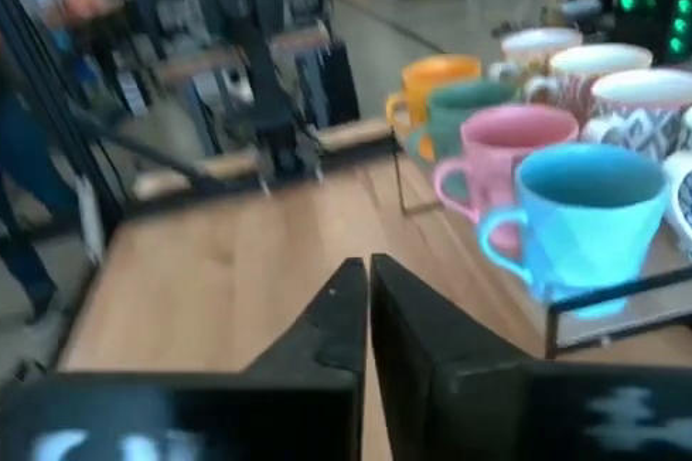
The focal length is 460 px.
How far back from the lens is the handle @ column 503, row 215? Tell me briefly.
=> Around 30.6 cm.
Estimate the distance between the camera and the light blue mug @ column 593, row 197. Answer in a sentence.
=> I'd estimate 33.4 cm.
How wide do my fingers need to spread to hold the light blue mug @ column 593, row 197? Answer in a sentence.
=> It's about 8.8 cm across.
